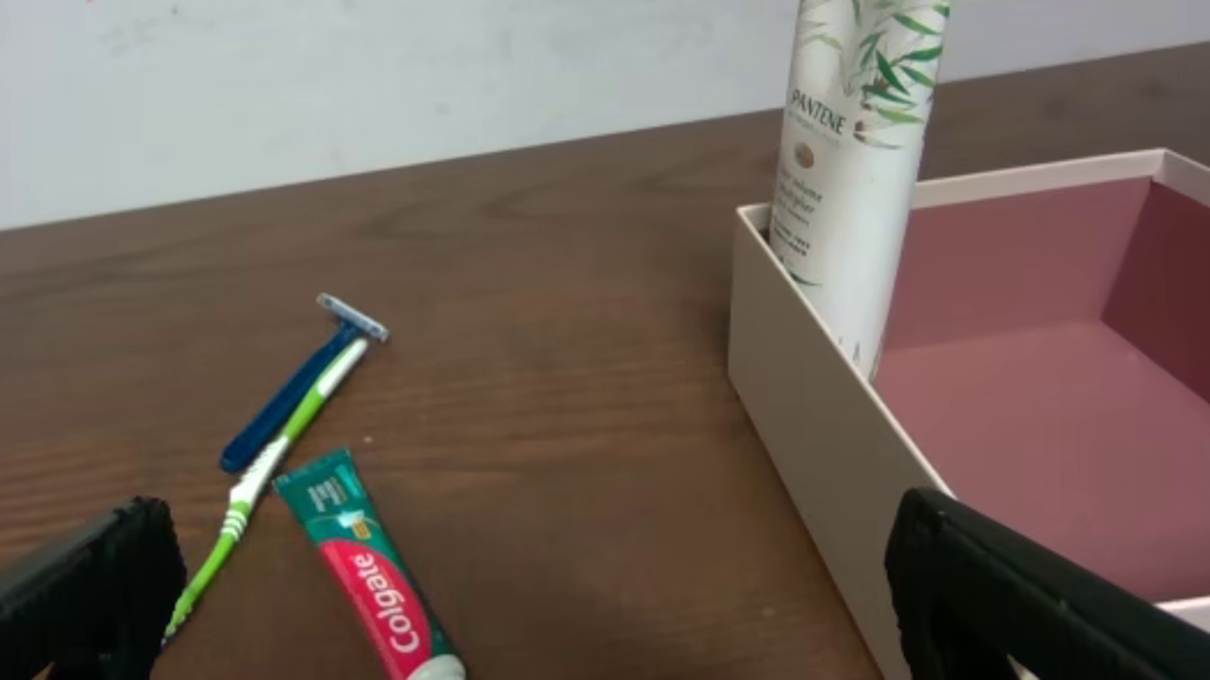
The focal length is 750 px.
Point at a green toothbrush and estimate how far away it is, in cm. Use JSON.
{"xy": [250, 485], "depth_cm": 32.1}
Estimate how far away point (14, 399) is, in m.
0.408
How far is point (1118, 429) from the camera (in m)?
0.308
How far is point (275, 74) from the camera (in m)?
0.565
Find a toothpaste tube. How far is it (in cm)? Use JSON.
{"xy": [321, 492], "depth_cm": 31.4}
